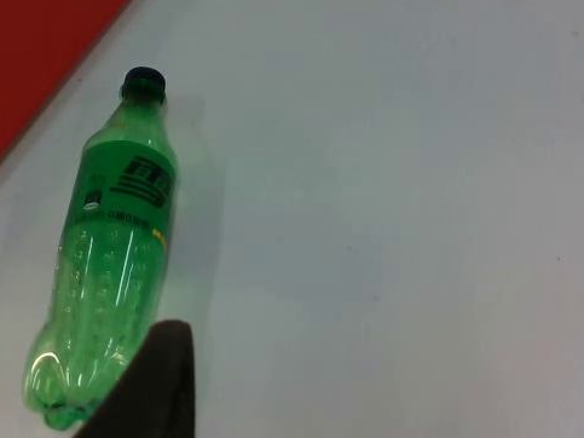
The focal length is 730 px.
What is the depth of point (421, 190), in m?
0.487
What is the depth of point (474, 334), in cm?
42.1
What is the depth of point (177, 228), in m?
0.474
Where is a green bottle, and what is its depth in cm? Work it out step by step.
Pixel: (111, 259)
Opposite edges: (61, 237), (165, 265)
Size in the image = sqrt((165 - 61)^2 + (265 - 237)^2) = 108 px
True size ≈ 6.0 cm
Depth = focal length * true size / size in the image = 730 * 6.0 / 108 = 40.6 cm
